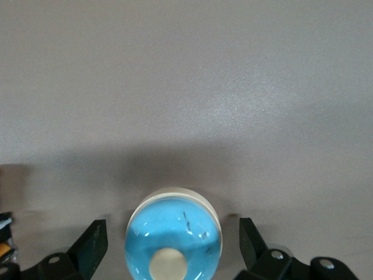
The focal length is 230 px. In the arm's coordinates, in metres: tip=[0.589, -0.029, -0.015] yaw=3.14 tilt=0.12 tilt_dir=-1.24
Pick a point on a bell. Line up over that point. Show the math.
Bell: pixel (173, 239)
Spot straight below the gripper: (173, 222)
Error right in the image ≈ 0.005 m
Error up in the image ≈ 0.007 m (measured parallel to the ground, though from here the point appears below the landing spot)
Image right, in the arm's axes = (cos(yaw), sin(yaw)) = (cos(3.14), sin(3.14)) = (-1.000, 0.002)
Image up, in the arm's axes = (-sin(yaw), cos(yaw)) = (-0.002, -1.000)
Move = error right × image right + error up × image up = 0.005 × (-1.000, 0.002) + 0.007 × (-0.002, -1.000) = (-0.005, -0.007) m
Target = tip + move = (0.589, -0.029) + (-0.005, -0.007) = (0.584, -0.036) m
Length of the move = √((-0.005)² + (-0.007)²) = 0.009 m
Lined up to begin with (within 0.02 m)? 0.009 < 0.02, so yes
